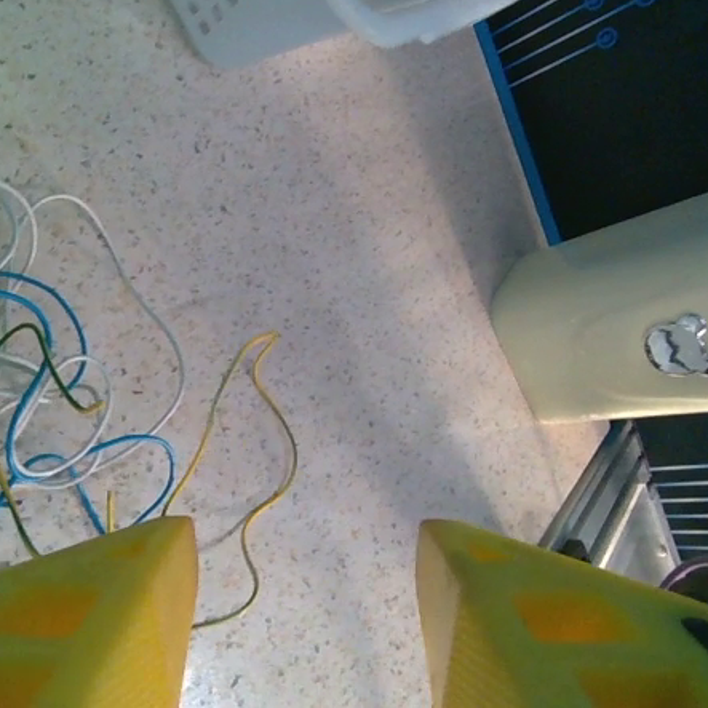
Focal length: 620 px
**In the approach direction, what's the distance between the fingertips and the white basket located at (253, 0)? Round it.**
9in.

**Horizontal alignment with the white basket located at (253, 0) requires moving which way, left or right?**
Left.

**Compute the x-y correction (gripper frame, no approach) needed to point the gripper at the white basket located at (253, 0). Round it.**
1in to the left, then 3in up.

